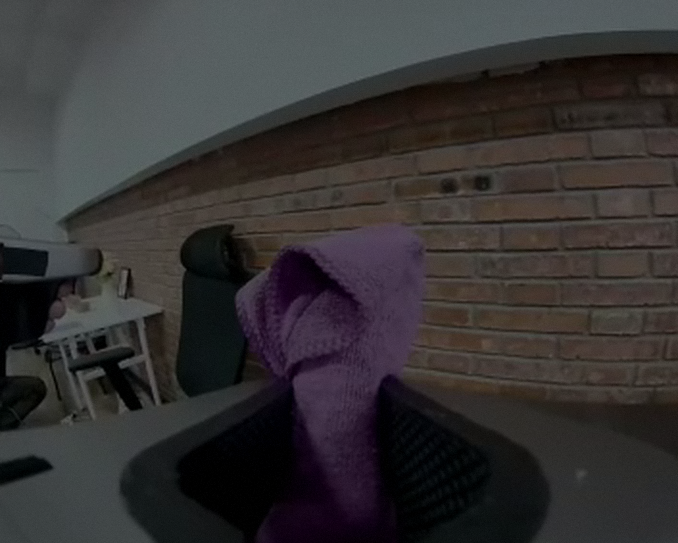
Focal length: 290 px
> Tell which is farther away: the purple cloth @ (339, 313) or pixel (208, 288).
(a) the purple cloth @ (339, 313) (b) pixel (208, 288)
b
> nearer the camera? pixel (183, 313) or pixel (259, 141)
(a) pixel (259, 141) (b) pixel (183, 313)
a
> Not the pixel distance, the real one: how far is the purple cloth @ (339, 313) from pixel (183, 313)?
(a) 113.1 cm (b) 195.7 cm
a
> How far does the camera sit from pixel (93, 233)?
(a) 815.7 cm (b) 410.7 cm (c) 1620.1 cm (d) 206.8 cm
d
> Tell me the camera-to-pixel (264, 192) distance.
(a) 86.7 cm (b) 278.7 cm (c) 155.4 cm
a
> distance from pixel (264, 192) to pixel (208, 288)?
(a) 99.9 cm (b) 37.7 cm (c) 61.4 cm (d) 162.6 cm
b
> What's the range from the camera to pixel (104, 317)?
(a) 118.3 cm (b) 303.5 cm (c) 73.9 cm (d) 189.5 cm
a
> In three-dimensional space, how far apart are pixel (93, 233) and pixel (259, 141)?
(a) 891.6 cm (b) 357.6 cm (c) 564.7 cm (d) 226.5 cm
d
